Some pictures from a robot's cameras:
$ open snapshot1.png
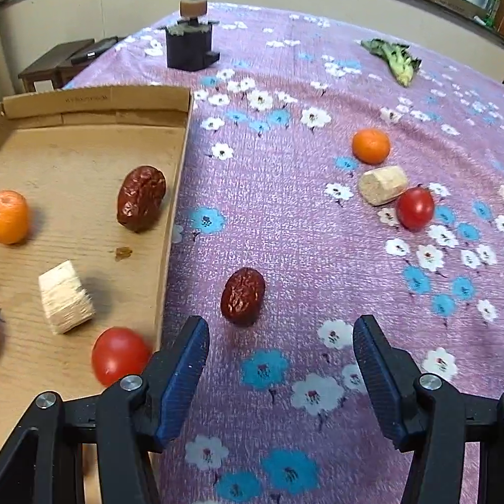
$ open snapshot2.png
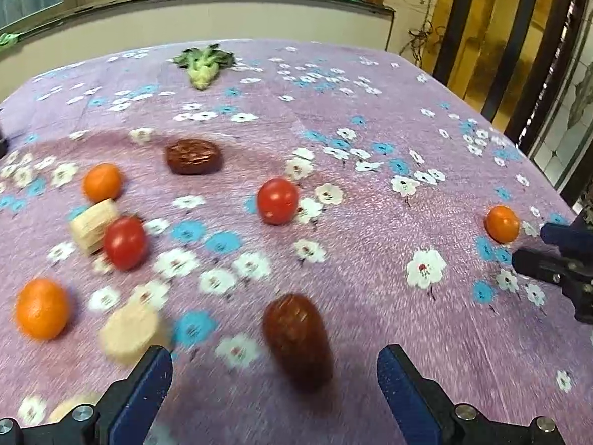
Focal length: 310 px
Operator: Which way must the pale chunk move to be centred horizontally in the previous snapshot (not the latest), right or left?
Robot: left
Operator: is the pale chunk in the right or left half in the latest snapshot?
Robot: left
